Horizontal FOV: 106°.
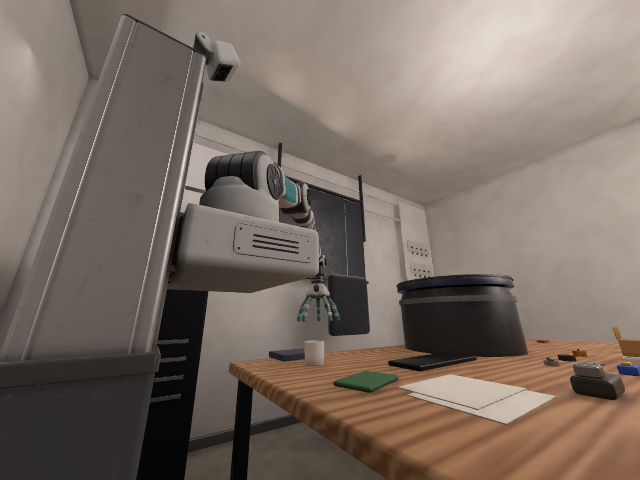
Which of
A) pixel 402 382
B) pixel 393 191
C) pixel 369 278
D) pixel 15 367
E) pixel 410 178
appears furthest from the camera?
pixel 393 191

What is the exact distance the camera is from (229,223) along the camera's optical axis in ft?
1.074

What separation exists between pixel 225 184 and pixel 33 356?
0.292 metres

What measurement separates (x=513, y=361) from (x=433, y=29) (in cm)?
225.0

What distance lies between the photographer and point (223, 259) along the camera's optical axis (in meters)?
0.312

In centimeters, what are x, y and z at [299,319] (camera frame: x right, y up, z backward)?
(-9.1, -35.3, -108.5)

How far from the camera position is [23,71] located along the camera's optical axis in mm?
1340

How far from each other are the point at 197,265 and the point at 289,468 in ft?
6.490

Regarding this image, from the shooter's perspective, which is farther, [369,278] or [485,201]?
[485,201]

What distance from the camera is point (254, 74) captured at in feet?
7.067

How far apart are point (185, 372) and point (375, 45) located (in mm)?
2622

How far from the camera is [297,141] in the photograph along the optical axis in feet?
9.766

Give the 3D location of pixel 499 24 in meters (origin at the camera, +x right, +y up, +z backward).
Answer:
(1.325, 1.590, -1.800)

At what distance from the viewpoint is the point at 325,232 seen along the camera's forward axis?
9.962 feet

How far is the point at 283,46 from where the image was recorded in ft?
6.345

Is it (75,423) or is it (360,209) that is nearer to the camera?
(75,423)

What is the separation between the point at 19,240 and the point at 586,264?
5.206 metres

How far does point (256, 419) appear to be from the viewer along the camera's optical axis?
220.1cm

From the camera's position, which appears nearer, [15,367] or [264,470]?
[15,367]

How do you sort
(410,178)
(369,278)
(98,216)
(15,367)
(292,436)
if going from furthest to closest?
1. (410,178)
2. (369,278)
3. (292,436)
4. (98,216)
5. (15,367)

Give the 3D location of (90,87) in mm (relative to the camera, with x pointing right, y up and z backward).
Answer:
(-2025, 1345, -2152)

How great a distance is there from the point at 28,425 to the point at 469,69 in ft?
9.684

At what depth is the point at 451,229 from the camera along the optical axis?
166.33 inches
